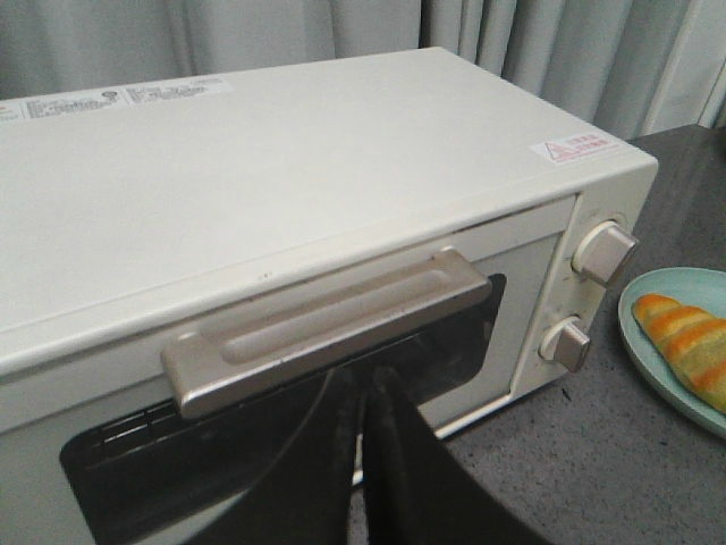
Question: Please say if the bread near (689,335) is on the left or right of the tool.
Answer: Right.

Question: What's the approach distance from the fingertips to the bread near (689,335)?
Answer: 29.3 cm.

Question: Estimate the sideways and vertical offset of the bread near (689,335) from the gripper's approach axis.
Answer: Right: 26.1 cm, down: 14.7 cm.

